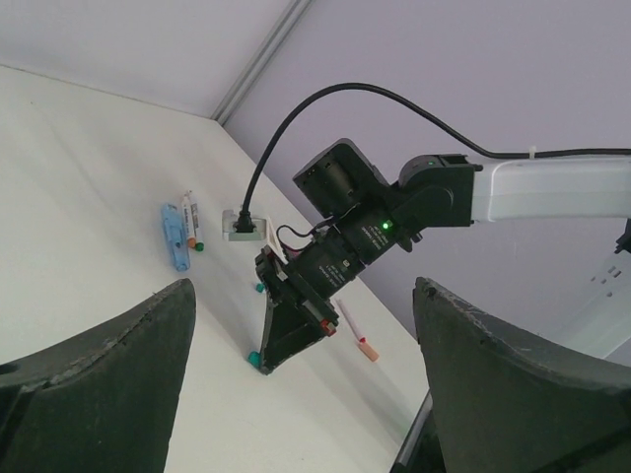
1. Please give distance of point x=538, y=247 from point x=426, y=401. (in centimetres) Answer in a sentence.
The actual distance between point x=538, y=247 and point x=426, y=401 is close to 34.7cm.
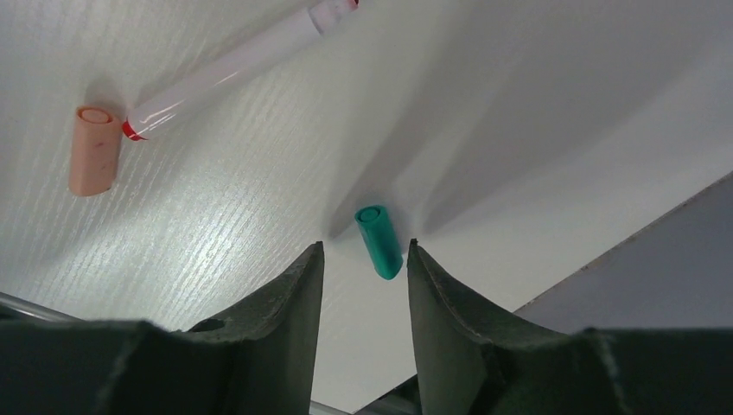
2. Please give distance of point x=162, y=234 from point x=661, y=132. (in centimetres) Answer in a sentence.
The actual distance between point x=162, y=234 and point x=661, y=132 is close to 19.4cm.
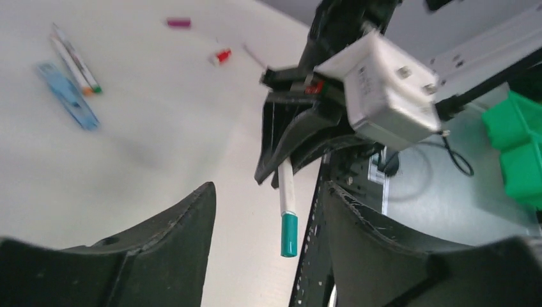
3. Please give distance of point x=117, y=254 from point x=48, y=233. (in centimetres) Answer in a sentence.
The actual distance between point x=117, y=254 and point x=48, y=233 is close to 33.1cm.
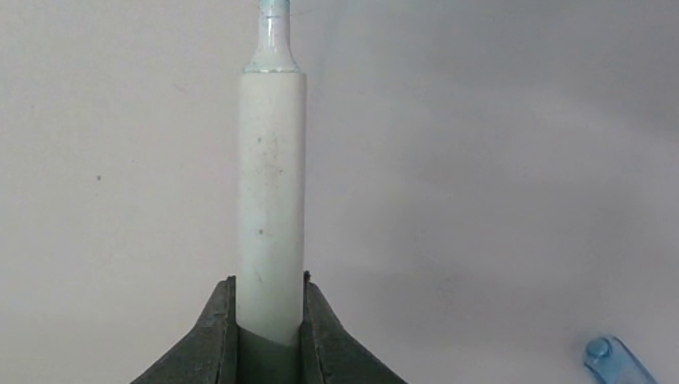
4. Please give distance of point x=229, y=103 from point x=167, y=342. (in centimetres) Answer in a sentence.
The actual distance between point x=229, y=103 and point x=167, y=342 is close to 9.1cm.
